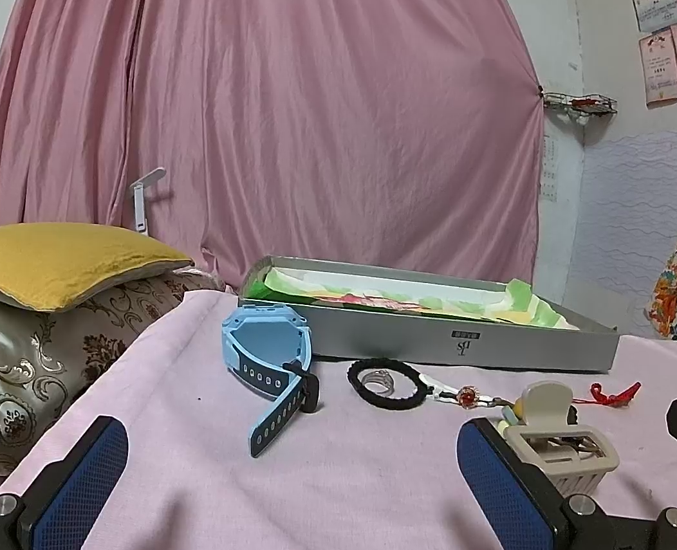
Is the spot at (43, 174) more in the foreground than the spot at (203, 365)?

no

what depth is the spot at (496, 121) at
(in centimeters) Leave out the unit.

135.8

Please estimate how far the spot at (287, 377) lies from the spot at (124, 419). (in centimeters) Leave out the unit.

8.8

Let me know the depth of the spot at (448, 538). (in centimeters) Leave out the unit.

12.2

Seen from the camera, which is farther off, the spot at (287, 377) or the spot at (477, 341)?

spot at (477, 341)

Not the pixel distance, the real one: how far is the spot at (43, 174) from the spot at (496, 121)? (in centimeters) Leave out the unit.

187.0

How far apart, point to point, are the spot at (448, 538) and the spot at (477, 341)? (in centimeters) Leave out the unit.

17.7

